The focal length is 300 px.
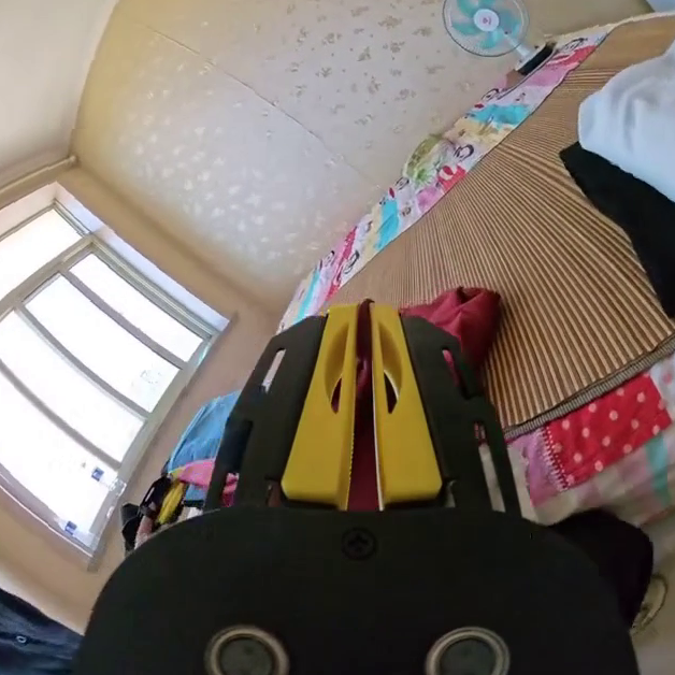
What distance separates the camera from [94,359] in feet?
7.297

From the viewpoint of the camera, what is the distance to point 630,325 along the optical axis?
26.4 centimetres

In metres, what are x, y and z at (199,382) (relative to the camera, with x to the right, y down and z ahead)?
(-1.195, 0.395, 2.471)

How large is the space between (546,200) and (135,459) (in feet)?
9.100

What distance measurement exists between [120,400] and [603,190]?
3.054 meters

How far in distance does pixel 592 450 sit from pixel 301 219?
8.315 feet

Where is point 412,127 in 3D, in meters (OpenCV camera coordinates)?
(0.507, -1.458, 1.749)

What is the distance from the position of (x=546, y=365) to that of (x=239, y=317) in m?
2.848

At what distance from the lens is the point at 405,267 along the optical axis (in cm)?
102.9

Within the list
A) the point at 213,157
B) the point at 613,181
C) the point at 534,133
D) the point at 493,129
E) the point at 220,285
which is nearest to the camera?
the point at 613,181

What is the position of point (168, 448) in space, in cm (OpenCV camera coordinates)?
(-132.9, 88.2, 210.3)

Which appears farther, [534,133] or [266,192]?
[266,192]

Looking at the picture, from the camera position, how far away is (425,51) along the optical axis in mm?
1363

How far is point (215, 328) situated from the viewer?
292.8 centimetres

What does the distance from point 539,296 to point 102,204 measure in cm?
371.2

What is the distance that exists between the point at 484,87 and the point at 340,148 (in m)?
1.134

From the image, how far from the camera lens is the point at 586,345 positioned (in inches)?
12.24

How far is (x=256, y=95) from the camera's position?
1.784m

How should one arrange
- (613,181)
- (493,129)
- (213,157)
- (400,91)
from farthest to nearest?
(213,157), (400,91), (493,129), (613,181)

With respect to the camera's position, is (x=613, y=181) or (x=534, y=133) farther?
(x=534, y=133)

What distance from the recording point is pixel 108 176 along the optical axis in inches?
96.63

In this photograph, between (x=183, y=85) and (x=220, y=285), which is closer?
(x=183, y=85)

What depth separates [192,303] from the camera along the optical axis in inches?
110.10
